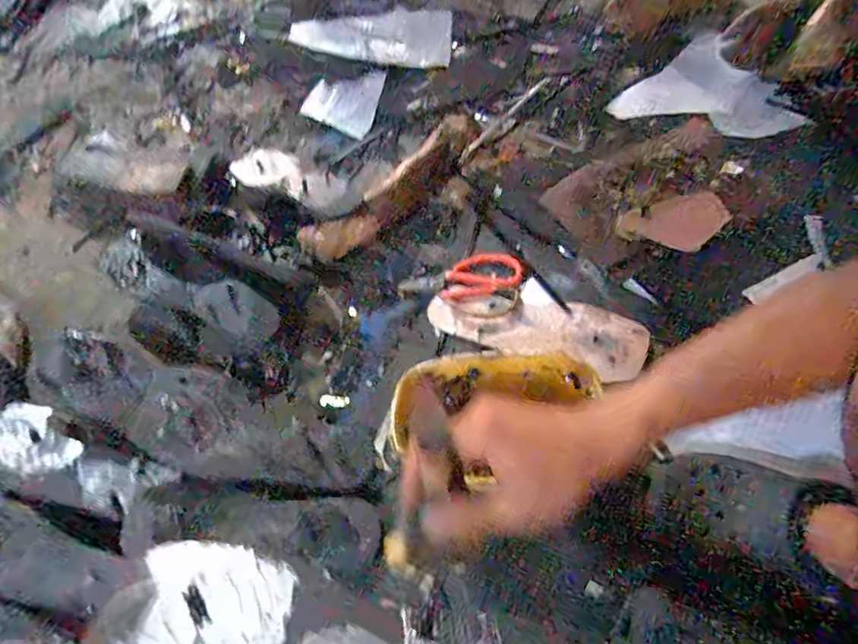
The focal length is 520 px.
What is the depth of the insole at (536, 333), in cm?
61.1
